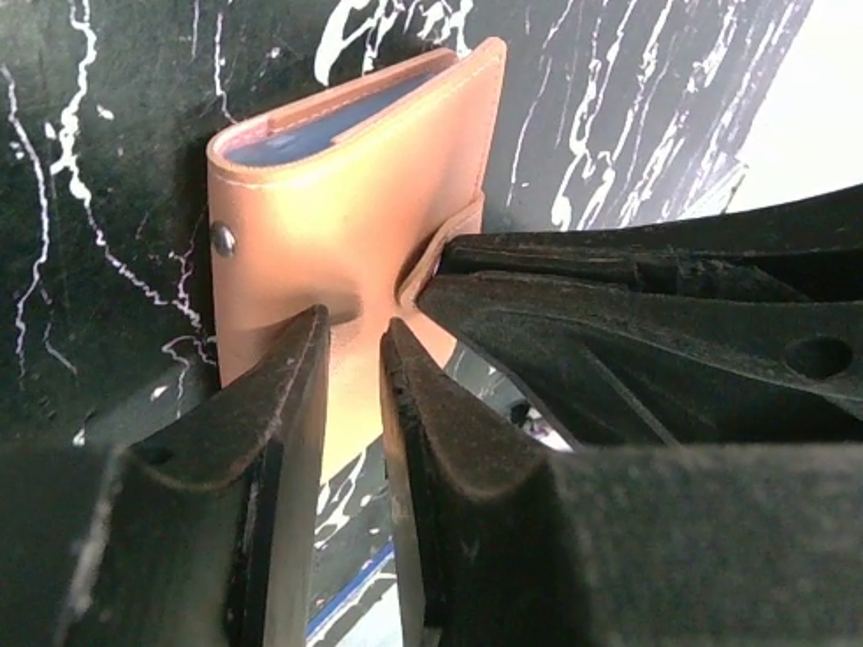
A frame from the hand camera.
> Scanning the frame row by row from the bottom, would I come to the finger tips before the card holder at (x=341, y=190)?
yes
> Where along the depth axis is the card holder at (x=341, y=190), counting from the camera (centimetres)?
12.3
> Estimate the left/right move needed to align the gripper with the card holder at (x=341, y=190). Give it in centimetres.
left by 0.1
